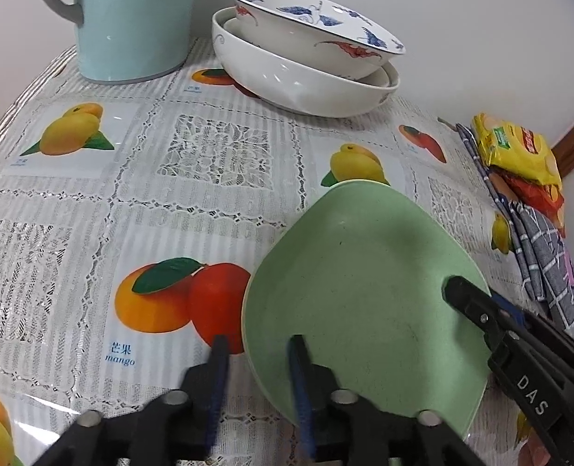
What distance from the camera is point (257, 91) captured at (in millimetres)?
226

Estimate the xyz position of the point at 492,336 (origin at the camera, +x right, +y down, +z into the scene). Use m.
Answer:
(0.107, 0.047, 0.111)

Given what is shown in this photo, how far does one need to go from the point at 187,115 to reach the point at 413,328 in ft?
0.770

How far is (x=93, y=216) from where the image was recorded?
14.9cm

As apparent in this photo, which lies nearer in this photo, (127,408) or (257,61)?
(127,408)

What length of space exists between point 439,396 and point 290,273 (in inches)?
4.78

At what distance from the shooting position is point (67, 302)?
12.0 centimetres

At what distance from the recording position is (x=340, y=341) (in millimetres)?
147

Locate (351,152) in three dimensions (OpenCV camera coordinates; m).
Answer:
(0.058, -0.073, 0.245)

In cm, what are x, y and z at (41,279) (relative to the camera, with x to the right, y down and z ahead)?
(-14.2, 2.2, 11.9)

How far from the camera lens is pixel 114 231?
150 millimetres

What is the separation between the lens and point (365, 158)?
247 mm

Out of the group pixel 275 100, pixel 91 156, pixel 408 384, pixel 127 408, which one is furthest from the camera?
pixel 275 100

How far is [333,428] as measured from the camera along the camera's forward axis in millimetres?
65

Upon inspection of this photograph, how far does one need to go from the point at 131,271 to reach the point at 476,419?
29.3 cm

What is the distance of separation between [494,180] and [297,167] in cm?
35.9

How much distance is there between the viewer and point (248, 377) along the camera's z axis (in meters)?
0.137

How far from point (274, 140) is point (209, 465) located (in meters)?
0.233

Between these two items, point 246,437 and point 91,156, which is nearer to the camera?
point 246,437

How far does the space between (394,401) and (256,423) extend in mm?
81

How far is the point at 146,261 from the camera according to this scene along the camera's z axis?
0.486ft

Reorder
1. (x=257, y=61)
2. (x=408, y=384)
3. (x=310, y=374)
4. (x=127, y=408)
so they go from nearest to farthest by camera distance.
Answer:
(x=310, y=374) < (x=127, y=408) < (x=408, y=384) < (x=257, y=61)

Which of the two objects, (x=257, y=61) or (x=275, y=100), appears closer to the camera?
(x=257, y=61)
